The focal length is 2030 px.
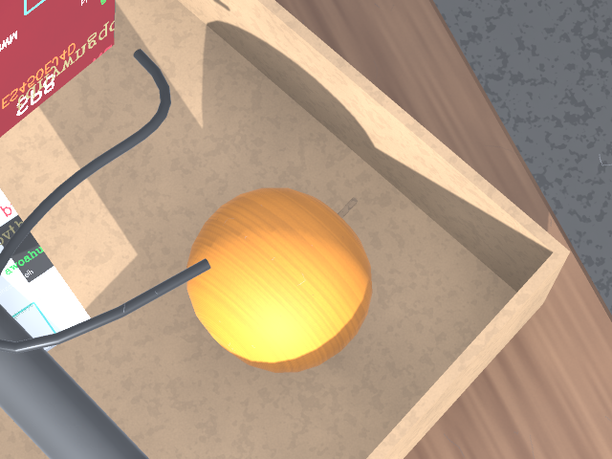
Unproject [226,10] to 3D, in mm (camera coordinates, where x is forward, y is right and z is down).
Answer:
(775, -31, -84)

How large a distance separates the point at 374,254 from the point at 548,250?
0.093 meters

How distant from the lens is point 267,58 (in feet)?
2.577

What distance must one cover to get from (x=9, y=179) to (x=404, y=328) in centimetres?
16.5

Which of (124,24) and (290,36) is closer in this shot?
(290,36)

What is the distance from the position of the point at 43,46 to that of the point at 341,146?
0.464 feet

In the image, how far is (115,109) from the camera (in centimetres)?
80.1

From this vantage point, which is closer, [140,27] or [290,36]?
[290,36]

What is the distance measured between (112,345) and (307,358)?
87 millimetres

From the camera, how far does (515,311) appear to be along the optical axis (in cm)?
70.6

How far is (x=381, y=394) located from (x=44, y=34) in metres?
0.188

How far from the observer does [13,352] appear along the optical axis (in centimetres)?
69.2

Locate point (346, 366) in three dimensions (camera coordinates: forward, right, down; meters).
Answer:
(0.773, 0.015, 0.052)

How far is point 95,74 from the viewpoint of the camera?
80.5 centimetres

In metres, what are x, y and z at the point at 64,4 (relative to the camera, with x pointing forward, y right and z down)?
(0.705, -0.084, -0.078)

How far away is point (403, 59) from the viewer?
81.1 cm

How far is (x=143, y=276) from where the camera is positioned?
2.565ft

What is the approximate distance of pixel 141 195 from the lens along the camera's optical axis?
0.791 meters

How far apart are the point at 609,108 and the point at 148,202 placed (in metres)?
1.023

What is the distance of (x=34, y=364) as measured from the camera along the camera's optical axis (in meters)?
0.703
